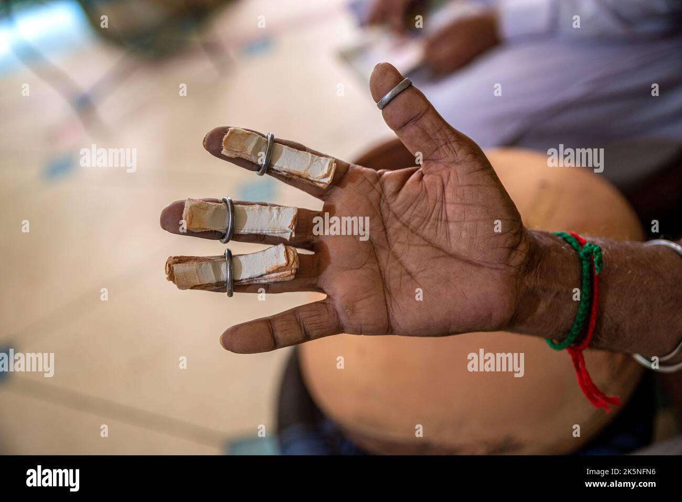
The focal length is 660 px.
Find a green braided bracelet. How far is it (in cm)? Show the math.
Pixel: (584, 289)
Opposite edges: (570, 345), (588, 243)
Span in pixels = √((588 − 570)² + (345 − 243)²) = 104 px
Real span ≈ 5.5 cm
Distance from the camera = focal length × real span / span in pixels = 660 × 5.5 / 104 = 34.9 cm
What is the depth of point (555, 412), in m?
0.373
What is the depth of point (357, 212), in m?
0.346
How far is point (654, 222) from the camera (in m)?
0.474
